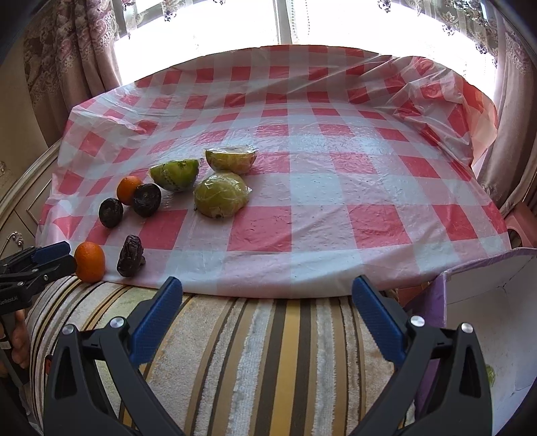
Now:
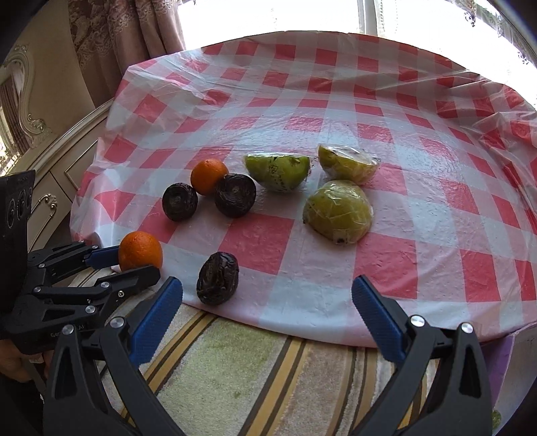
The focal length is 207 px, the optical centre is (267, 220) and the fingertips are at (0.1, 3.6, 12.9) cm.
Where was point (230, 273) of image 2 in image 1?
[133, 247]
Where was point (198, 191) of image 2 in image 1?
[123, 202]
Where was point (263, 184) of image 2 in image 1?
[166, 188]
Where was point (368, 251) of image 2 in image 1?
[243, 220]
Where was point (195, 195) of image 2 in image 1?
[120, 205]
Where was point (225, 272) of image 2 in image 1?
[129, 247]
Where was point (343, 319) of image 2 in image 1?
[217, 273]
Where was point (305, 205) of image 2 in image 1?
[194, 196]
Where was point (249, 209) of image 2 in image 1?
[157, 208]
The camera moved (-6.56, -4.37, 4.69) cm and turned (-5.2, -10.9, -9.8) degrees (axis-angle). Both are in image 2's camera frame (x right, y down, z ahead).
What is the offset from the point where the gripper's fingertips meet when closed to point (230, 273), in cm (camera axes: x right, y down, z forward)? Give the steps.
Same point in image 1: (133, 247)
Lens distortion: large, but it has little effect on this depth
Corrected for the turn = (133, 247) rotated by (5.2, 10.9, 9.8) degrees = (183, 209)
Shift in y = 209 - 273 = -64 px
Pixels from centre = 209 - 220 = -11 px
Depth = (focal length × move down - pixels from centre × move ahead) / shift = (207 × (-4.37) - (-11) × 4.69) / (-64) = (-904.59 - (-51.59)) / (-64) = -853 / (-64) = 13.3 cm
Right of the camera ≈ -2.5 cm
Down from the camera ≈ 3.5 cm
From the fingertips = (right, down, depth) - fingertips = (-2.5, 3.5, 13.3) - (0.1, 3.6, 12.9) = (-2.6, -0.1, 0.4) cm
Would closing now pinch that exact spot? maybe
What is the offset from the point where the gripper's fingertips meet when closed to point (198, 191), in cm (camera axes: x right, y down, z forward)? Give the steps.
Same point in image 1: (123, 202)
Lens distortion: too large to triangulate
Depth ≈ 20.4 cm
Right of the camera ≈ -7.1 cm
Down from the camera ≈ -3.0 cm
From the fingertips = (right, down, depth) - fingertips = (-7.1, -3.0, 20.4) - (0.1, 3.6, 12.9) = (-7.2, -6.6, 7.5) cm
Would closing now pinch that exact spot? no
